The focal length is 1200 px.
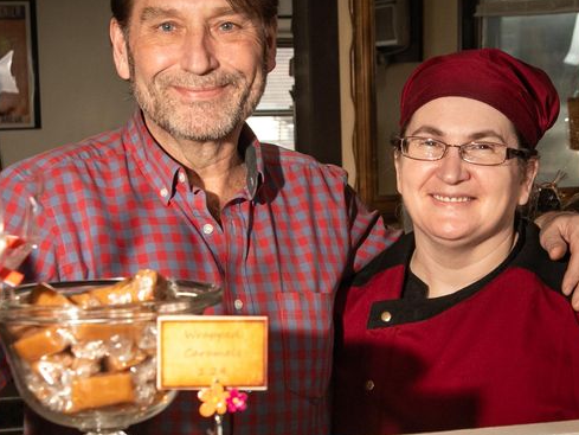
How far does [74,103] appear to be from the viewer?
8.04 metres

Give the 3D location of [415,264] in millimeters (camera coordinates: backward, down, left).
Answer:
(-2005, 79, -210)

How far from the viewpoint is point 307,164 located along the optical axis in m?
2.20

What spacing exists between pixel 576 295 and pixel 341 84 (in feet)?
8.76

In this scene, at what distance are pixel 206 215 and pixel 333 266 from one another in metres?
0.23

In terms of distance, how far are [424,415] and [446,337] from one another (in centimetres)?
13

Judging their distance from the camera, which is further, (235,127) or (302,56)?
(302,56)

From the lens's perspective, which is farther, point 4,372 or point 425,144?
point 425,144

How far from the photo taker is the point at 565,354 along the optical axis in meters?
1.85

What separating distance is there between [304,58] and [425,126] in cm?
264

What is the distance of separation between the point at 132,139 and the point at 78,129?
615 centimetres

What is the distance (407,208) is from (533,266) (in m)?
0.23

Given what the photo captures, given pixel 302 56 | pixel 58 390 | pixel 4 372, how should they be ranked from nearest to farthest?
1. pixel 58 390
2. pixel 4 372
3. pixel 302 56

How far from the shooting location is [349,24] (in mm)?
4423

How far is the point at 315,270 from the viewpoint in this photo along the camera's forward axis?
2046mm

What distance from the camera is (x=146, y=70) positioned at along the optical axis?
6.63ft

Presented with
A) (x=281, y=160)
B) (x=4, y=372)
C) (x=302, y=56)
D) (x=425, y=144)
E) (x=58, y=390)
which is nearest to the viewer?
(x=58, y=390)

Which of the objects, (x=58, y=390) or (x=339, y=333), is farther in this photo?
(x=339, y=333)

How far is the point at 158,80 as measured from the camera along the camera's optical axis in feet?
6.58

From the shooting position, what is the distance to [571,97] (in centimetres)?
460

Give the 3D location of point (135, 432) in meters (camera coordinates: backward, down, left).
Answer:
(-1.84, 0.33, 0.23)

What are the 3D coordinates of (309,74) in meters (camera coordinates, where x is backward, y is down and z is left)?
(-4.44, -0.52, -0.08)

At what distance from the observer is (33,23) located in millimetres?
7956
